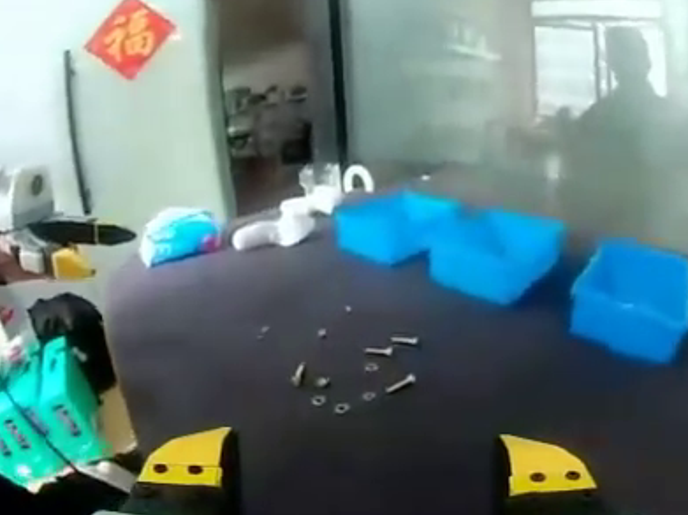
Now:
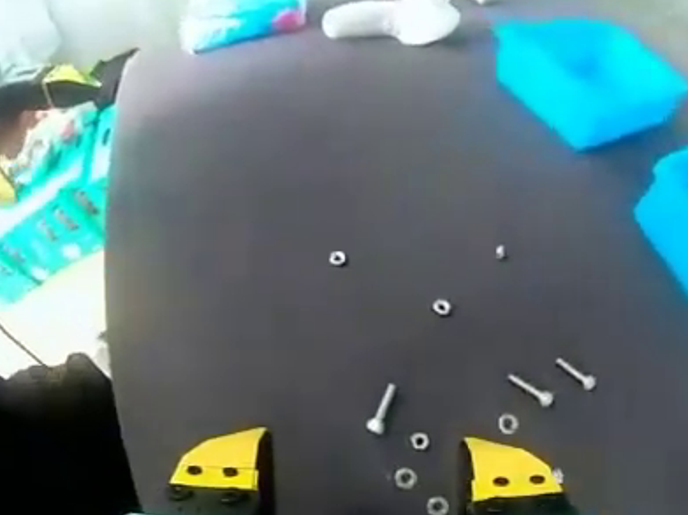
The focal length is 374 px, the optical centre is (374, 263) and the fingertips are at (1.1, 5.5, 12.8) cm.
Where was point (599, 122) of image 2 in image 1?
[404, 246]
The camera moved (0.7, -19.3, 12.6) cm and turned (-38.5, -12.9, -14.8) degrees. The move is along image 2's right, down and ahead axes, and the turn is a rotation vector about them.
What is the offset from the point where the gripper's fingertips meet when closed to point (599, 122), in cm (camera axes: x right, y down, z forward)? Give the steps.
Same point in image 1: (404, 246)
Lens distortion: too large to triangulate
Estimated depth ≈ 23.0 cm
Right of the camera ≈ 16.9 cm
Down from the camera ≈ -10.6 cm
From the fingertips = (right, down, depth) − fingertips = (16.9, -10.6, 23.0) − (1.1, 5.5, 12.8) = (15.8, -16.1, 10.2) cm
If I closed now, would that point be between the fingertips? no
